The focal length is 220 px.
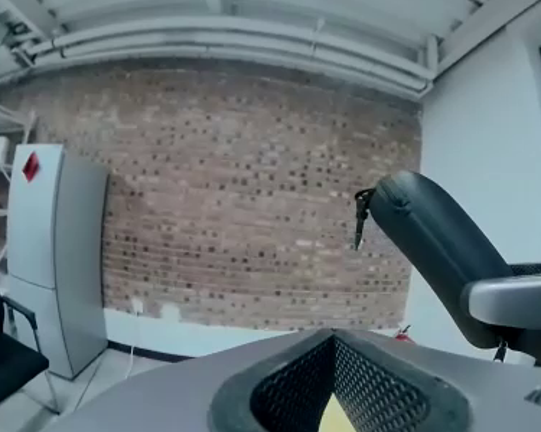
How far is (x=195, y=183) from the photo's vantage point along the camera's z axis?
167.7 centimetres

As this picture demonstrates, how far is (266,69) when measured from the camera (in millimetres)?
1688

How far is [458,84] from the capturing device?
45.27 inches

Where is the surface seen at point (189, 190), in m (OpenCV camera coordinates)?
(-0.612, -0.189, 1.676)

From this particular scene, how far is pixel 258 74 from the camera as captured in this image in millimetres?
1687

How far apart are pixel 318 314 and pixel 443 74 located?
2382mm

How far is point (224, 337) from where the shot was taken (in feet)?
5.41

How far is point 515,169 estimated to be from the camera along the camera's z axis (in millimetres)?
697

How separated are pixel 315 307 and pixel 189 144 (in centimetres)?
160.9

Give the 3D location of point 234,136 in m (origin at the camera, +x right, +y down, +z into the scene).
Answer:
(-0.292, -0.612, 1.678)

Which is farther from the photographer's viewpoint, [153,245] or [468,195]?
[153,245]

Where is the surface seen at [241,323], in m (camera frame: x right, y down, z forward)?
(-0.254, 0.836, 1.647)

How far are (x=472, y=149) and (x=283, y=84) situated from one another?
1.55 meters

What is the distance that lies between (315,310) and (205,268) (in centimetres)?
91.3

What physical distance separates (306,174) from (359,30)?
1.35 m

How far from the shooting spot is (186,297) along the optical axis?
165.9 cm

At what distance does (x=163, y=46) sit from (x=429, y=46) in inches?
84.83

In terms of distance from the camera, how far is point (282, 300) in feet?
5.40

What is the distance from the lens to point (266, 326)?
1.64 metres

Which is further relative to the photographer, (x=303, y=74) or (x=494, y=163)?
(x=303, y=74)

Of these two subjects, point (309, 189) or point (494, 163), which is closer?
point (494, 163)
